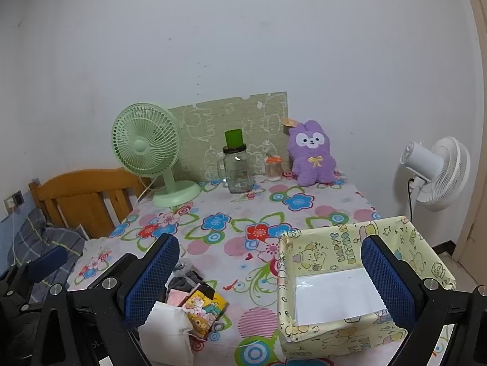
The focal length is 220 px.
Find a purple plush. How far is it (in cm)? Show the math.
Position in the image: (308, 145)
Endpoints: (292, 157), (329, 149)
Size in the image = √((329 - 292)² + (157 - 149)²) = 38 px
Physical size ≈ 12.1 cm
Depth = focal length × physical size / size in the image = 220 × 12.1 / 38 = 70.1 cm
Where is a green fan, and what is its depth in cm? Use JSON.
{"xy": [145, 137], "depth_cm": 50.9}
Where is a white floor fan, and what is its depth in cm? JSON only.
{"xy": [441, 168], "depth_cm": 60.7}
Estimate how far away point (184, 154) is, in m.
0.768
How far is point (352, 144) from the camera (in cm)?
77.9
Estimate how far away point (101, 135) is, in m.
0.708
